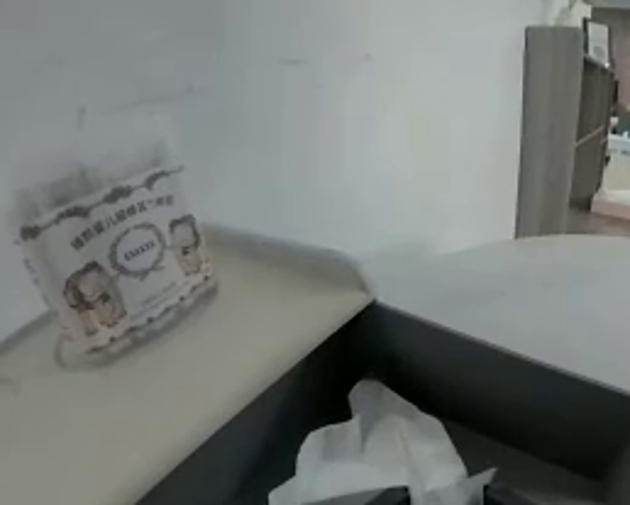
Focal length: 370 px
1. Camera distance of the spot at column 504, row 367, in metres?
The depth is 0.118 m.
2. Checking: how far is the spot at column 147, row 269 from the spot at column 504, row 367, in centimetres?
Just about 14.1 cm.
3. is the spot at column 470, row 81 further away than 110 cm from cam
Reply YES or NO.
NO.
